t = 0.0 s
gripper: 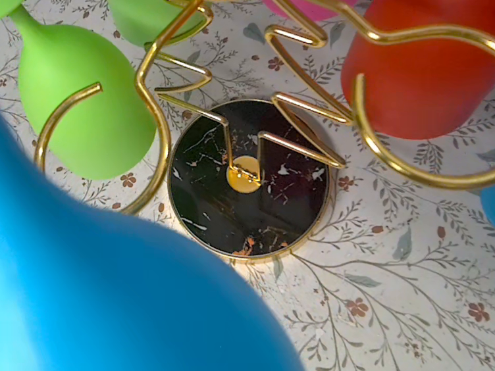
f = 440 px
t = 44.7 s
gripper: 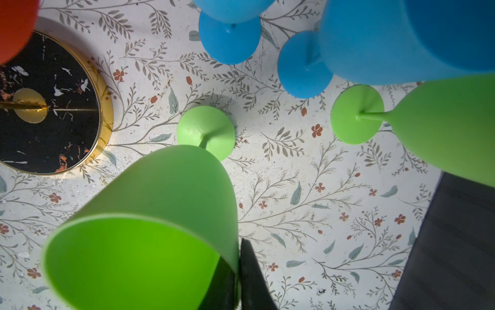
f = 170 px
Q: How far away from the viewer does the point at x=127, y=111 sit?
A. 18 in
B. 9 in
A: B
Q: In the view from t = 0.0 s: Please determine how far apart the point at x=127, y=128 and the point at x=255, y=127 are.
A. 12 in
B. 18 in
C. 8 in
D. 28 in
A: C
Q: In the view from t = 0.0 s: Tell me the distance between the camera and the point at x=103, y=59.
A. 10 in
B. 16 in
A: A
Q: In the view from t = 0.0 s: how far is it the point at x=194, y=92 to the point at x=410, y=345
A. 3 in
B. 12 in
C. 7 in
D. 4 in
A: B
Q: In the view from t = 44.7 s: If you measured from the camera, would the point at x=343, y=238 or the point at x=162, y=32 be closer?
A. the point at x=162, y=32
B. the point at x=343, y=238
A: A
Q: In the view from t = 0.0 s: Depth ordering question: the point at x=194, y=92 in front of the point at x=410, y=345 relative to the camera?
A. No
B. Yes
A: A
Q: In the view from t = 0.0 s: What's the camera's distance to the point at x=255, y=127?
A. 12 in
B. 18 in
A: B
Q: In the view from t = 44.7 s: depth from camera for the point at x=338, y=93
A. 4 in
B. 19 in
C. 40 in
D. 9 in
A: D
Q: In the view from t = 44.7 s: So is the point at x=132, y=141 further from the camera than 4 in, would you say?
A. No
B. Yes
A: B
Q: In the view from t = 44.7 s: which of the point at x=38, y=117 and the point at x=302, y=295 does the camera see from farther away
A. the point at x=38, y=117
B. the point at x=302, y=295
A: B
